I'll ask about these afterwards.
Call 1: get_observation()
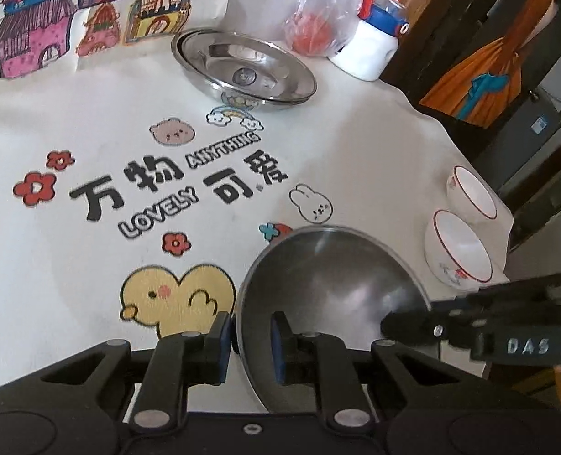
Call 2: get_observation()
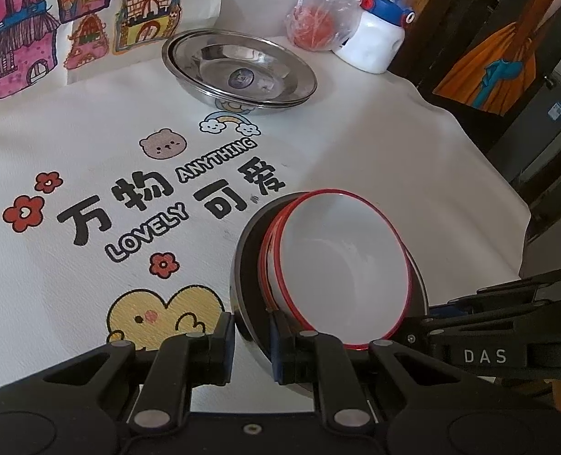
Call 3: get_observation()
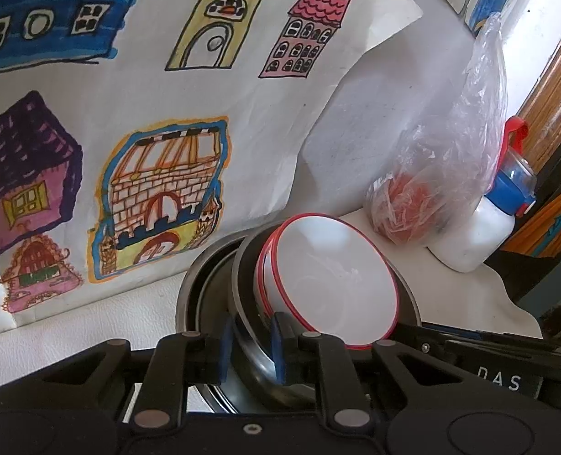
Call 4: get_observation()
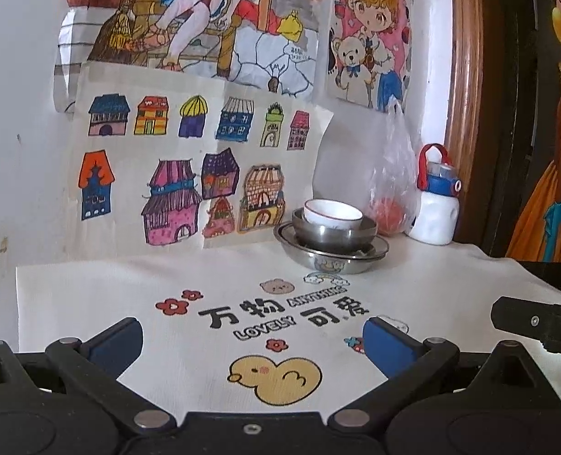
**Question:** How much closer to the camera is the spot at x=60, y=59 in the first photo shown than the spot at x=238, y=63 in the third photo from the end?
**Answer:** 12.0 cm.

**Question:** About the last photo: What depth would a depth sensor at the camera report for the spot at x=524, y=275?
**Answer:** 52.6 cm.

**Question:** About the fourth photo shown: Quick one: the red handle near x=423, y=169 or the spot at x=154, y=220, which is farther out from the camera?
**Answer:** The red handle near x=423, y=169.

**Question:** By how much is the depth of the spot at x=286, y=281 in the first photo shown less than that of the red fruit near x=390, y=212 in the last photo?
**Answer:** 41.5 cm.

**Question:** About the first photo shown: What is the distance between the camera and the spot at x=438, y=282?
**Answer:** 31.5 cm.

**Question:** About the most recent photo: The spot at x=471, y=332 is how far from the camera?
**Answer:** 33.3 cm.

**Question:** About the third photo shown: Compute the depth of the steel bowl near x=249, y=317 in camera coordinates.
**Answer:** 15.4 cm.

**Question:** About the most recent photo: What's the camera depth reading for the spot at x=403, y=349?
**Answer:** 10.6 cm.

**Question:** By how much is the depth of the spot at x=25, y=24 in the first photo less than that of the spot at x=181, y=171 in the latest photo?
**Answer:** 22.7 cm.

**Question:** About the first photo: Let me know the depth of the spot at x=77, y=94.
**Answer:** 25.5 cm.

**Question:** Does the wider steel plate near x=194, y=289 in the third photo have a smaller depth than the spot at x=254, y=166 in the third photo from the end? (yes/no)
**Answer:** Yes.

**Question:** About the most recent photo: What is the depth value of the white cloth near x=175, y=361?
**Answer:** 23.9 cm.

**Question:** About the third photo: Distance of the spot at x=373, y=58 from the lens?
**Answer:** 20.4 cm.

